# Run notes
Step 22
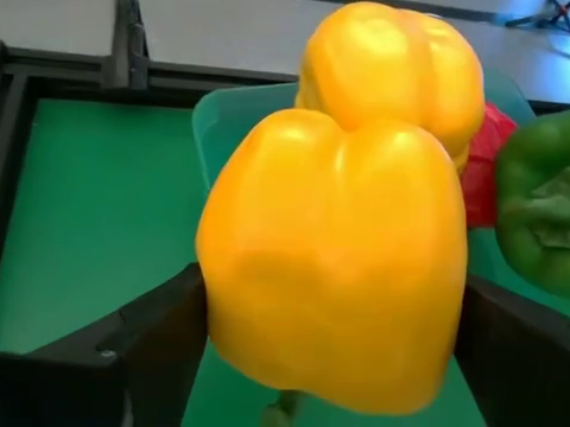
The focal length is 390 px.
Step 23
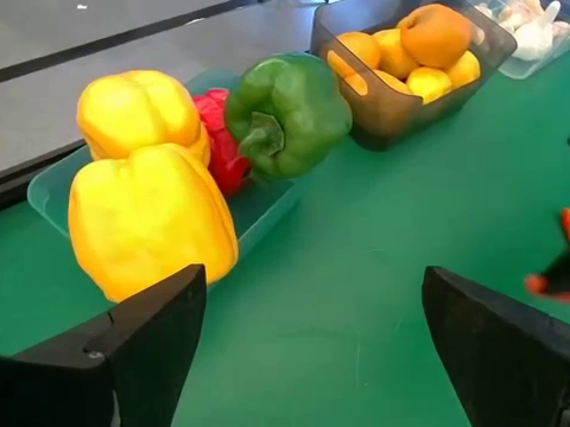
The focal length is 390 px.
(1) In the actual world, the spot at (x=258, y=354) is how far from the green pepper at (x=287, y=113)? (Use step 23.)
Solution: about 166 mm
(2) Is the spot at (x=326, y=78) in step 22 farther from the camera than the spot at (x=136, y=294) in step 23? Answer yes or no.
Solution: yes
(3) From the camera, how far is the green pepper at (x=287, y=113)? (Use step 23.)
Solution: about 226 mm
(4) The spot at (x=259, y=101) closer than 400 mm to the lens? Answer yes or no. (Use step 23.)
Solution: yes
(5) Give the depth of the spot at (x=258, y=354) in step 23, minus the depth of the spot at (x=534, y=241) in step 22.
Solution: 127 mm
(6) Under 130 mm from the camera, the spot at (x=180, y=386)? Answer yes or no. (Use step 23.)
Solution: yes
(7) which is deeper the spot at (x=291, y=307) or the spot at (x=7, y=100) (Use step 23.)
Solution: the spot at (x=7, y=100)
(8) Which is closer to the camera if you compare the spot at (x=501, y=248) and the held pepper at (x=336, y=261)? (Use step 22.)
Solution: the held pepper at (x=336, y=261)
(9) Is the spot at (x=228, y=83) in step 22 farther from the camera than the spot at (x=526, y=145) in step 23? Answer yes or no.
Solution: no
